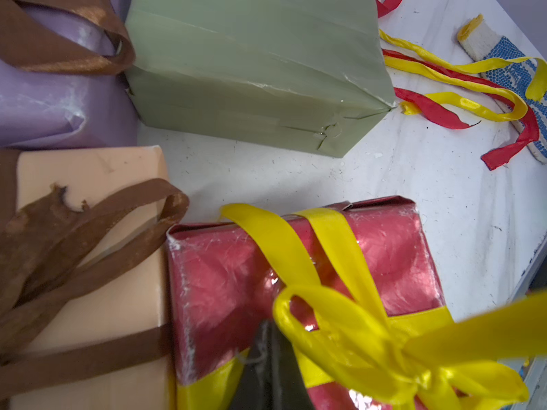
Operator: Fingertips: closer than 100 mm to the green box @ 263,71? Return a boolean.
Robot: false
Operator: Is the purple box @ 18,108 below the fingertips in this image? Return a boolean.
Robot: false
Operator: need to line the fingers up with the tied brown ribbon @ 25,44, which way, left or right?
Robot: left
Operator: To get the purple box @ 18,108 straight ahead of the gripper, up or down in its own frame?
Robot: up
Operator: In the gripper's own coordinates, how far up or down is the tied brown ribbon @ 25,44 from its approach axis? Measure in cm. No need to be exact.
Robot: 10 cm up
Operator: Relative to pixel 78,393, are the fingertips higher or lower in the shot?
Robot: higher
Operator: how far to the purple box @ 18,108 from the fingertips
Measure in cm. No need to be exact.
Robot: 13 cm
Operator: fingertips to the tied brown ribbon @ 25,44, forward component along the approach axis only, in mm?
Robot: 45 mm
